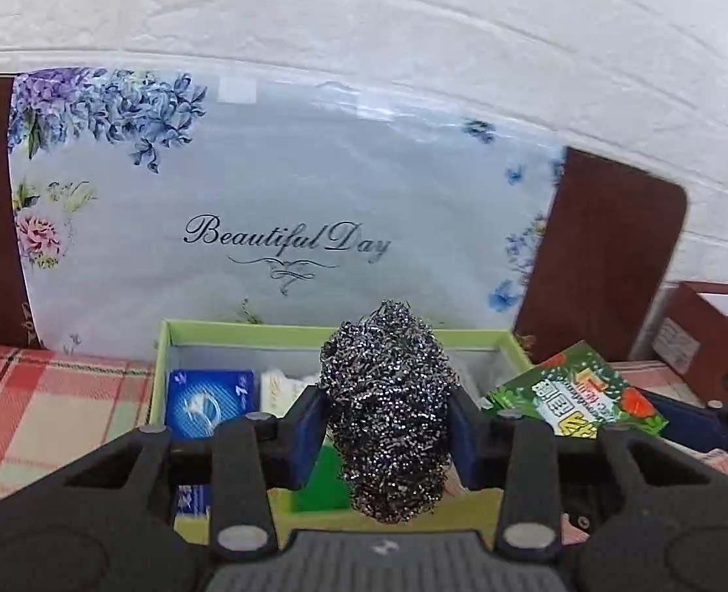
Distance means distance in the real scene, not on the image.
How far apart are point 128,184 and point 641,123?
489mm

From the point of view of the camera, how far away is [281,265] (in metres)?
0.400

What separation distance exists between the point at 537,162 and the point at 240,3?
0.931ft

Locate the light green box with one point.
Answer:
(210, 330)

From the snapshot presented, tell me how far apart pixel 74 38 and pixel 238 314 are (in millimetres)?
276

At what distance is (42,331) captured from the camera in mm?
381

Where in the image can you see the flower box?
[576, 398]

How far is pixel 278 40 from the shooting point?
330 mm

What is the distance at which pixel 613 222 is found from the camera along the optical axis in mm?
454

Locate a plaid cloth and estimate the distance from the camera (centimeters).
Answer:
[0, 405], 31.4 centimeters

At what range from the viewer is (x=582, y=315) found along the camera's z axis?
0.507m

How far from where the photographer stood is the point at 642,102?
1.352ft

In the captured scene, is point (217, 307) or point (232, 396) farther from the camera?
point (217, 307)

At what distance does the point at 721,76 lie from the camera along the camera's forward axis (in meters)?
0.410

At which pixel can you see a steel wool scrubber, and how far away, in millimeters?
(389, 405), 129 millimeters

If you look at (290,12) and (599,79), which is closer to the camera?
(290,12)

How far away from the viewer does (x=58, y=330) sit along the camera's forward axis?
1.264 ft

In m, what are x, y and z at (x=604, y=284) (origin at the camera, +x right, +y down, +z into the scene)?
(0.265, -0.011, 0.492)

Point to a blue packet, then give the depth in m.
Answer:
(206,401), 0.275 m

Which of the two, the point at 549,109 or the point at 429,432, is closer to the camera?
the point at 429,432

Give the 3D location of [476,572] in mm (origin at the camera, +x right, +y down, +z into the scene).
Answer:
(14, 36, 55)

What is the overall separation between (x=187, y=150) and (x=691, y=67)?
513mm
